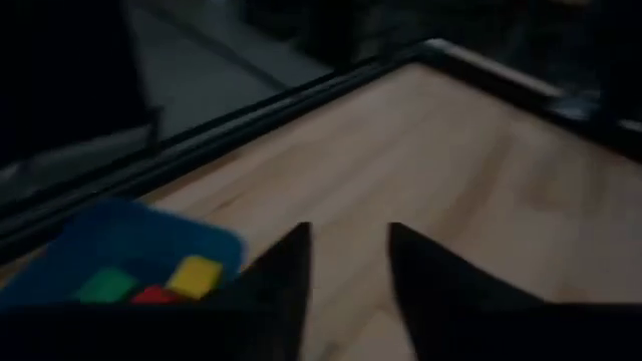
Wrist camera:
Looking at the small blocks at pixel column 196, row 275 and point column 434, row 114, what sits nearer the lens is the small blocks at pixel column 196, row 275.
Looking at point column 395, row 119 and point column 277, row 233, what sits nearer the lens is point column 277, row 233.
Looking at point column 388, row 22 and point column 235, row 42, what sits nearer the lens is point column 235, row 42.
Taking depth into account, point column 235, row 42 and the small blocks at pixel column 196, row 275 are 107 inches apart.
